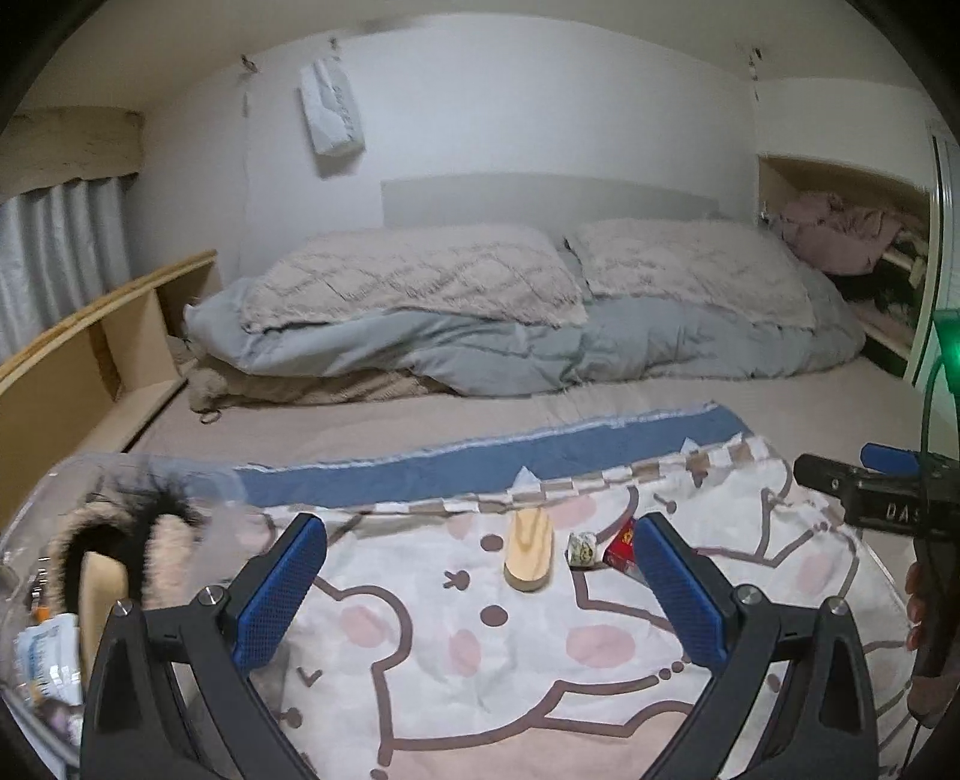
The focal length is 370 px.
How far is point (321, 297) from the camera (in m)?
0.623
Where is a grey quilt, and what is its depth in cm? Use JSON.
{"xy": [628, 336], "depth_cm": 64.0}
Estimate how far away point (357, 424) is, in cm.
59.7
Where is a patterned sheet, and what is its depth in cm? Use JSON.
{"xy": [421, 667], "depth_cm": 25.7}
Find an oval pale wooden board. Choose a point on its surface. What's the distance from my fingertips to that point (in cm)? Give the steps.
Where the fingertips would meet: pixel (474, 507), depth ~ 13.1 cm
Oval pale wooden board: pixel (528, 561), depth ~ 32.7 cm
Ahead = object depth - fingertip depth = 32.7 - 13.1 = 19.6 cm
Right of the fingertips ~ 5.1 cm
Down from the fingertips ~ 10.8 cm
Distance = sqrt(ahead**2 + right**2 + down**2) = sqrt(19.6**2 + 5.1**2 + 10.8**2) = 23.0 cm
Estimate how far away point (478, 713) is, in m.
0.217
